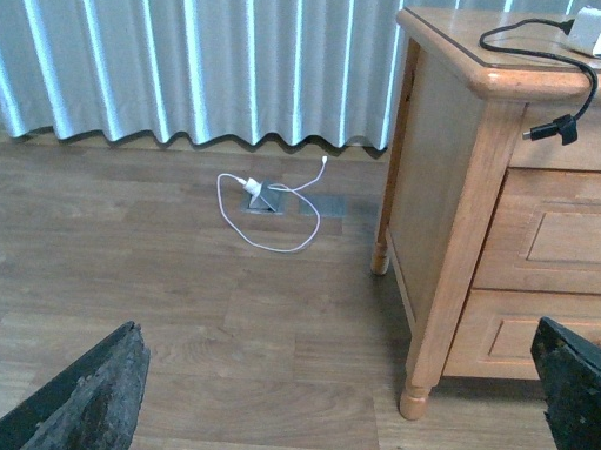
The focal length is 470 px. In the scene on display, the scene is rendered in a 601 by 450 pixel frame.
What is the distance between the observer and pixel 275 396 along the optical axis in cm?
73.6

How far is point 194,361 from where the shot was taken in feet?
2.603

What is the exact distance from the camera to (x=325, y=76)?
4.822ft

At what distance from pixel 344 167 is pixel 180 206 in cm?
54.6

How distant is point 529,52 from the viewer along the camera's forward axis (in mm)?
433

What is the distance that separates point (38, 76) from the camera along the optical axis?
1450 mm

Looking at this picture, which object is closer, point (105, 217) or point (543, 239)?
point (543, 239)

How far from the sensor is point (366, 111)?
154.8cm

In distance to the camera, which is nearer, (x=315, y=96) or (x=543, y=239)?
(x=543, y=239)

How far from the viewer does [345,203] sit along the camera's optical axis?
130.3cm

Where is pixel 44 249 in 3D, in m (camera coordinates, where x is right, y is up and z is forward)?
(-0.587, -0.057, 1.052)

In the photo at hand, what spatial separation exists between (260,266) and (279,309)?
0.149 m

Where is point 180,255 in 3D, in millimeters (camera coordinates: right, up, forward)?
(-273, -70, 1058)

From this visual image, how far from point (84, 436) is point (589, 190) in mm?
530

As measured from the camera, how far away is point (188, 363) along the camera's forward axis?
0.787 m

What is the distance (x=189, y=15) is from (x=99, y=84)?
1.161 ft

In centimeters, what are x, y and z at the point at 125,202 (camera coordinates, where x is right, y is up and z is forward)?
(-47.3, 6.0, 125.7)

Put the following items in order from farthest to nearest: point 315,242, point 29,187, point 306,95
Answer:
point 306,95 → point 29,187 → point 315,242

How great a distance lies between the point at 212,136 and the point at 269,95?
0.778 ft

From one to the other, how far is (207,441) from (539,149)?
1.856 ft

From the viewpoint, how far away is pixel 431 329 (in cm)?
58.6

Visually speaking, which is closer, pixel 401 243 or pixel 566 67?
pixel 566 67

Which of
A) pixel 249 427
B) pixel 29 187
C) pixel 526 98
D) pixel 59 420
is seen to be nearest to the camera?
pixel 59 420
